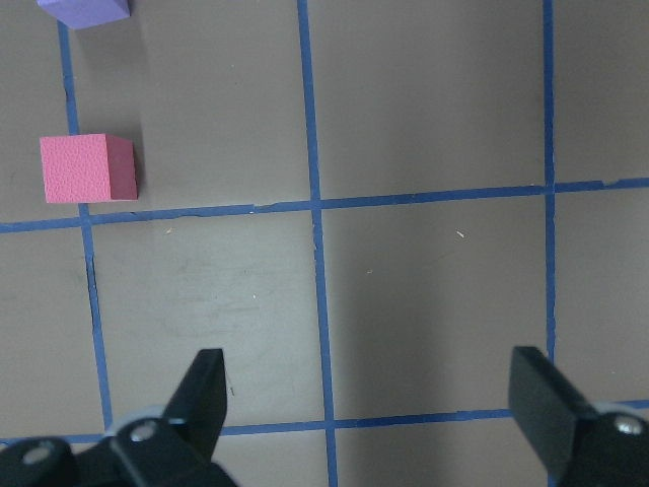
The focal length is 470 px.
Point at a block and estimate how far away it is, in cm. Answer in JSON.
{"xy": [88, 167], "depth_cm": 42.3}
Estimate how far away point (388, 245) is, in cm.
48.9
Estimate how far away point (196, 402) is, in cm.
11.4
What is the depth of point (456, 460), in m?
0.513
